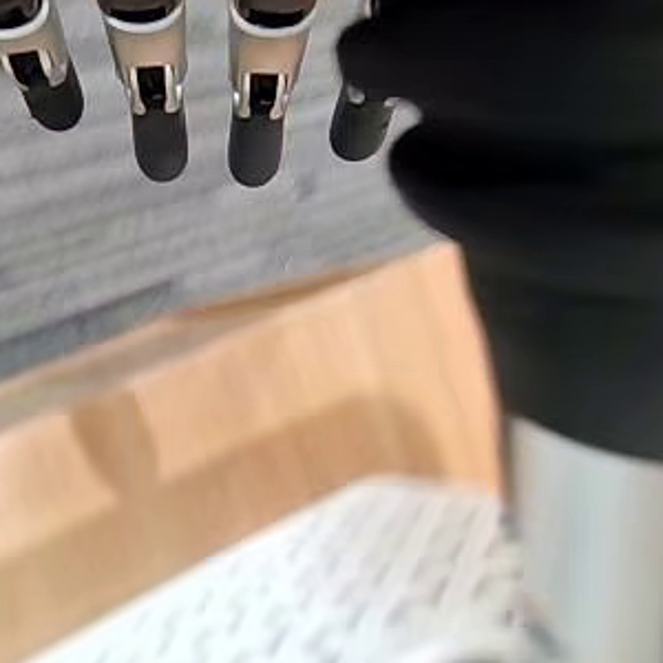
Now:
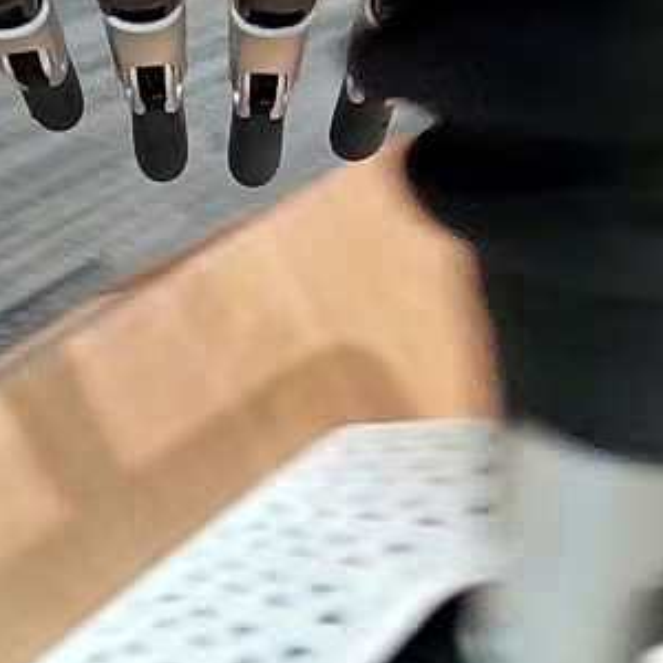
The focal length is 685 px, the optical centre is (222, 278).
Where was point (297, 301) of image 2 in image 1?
[352, 349]
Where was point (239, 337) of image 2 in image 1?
[292, 372]
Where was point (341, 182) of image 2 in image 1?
[414, 243]
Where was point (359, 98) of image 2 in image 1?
on the gripper
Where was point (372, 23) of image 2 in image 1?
on the gripper
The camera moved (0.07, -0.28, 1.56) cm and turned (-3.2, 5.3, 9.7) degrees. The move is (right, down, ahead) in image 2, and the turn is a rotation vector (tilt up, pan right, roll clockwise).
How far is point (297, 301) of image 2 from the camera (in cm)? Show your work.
Same point in image 1: (352, 349)
Lens distortion: small
With the camera's turn undone = (352, 349) rotated by (3.2, -5.3, -9.7) degrees = (294, 293)
Disparity in y = 293 - 301 = -8 px, too small to triangulate
Depth: about 25.4 cm
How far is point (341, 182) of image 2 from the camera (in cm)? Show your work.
Same point in image 1: (414, 243)
Lens distortion: small
With the camera's turn undone = (414, 243) rotated by (3.2, -5.3, -9.7) degrees = (337, 180)
Disparity in x = 337 - 341 = -4 px, too small to triangulate
Depth: about 27.6 cm
